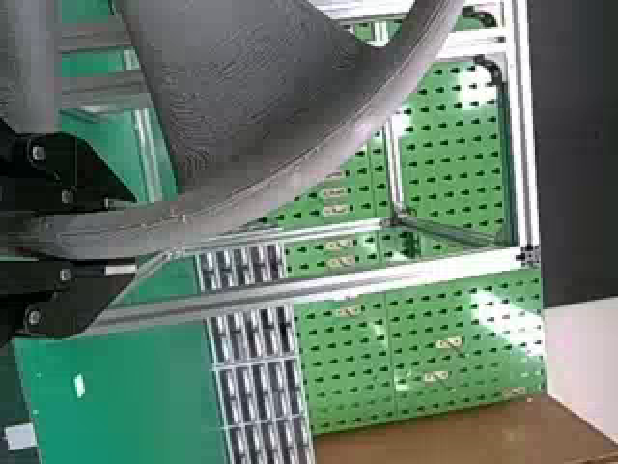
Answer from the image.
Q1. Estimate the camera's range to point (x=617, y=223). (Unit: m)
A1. I'd say 1.39 m.

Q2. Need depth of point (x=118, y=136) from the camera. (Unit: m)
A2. Estimated at 0.62 m.

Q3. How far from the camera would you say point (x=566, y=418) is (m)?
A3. Somewhere near 1.24 m.

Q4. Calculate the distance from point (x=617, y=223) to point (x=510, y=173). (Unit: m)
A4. roughly 1.32 m

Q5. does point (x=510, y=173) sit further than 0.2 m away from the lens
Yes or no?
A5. Yes

